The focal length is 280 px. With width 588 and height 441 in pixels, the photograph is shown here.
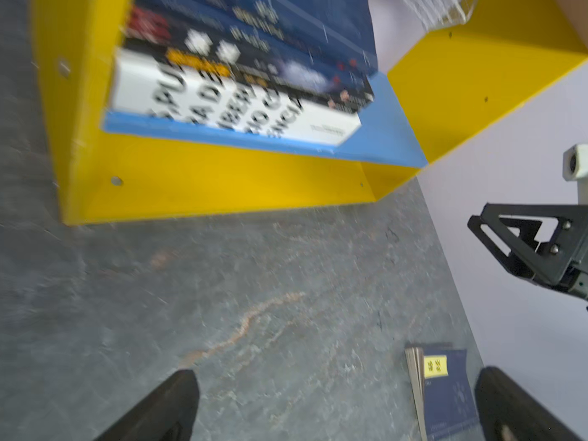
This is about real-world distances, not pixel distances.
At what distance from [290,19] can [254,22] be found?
0.074ft

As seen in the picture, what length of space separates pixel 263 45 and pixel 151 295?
23.8 cm

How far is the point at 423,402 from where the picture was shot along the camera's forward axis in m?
0.435

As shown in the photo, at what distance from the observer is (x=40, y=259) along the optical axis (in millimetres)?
264

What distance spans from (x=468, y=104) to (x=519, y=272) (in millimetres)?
287

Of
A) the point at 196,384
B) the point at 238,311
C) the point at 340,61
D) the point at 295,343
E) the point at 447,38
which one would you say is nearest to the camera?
the point at 196,384

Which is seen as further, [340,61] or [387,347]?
[387,347]

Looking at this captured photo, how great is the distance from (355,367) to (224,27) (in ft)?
1.316

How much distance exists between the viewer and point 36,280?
0.258 meters

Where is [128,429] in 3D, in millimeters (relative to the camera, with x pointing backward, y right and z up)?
(-72, -38, -46)

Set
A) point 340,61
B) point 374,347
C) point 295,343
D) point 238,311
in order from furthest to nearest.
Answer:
point 374,347, point 295,343, point 238,311, point 340,61

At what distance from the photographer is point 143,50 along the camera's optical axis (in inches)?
6.63

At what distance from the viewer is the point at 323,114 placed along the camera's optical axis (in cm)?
26.7

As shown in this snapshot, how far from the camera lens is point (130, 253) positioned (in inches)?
11.95

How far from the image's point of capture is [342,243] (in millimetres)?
494

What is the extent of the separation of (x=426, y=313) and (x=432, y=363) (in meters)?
0.101

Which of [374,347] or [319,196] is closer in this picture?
[374,347]

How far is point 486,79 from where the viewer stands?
42.3 centimetres

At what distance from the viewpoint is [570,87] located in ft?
1.937

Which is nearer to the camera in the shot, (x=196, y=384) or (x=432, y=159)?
(x=196, y=384)

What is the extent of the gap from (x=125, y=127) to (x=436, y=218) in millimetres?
824

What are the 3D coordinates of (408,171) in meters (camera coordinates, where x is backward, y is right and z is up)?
(-0.537, 0.229, 0.089)

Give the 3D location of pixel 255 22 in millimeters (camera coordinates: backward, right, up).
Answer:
(-174, -22, 110)
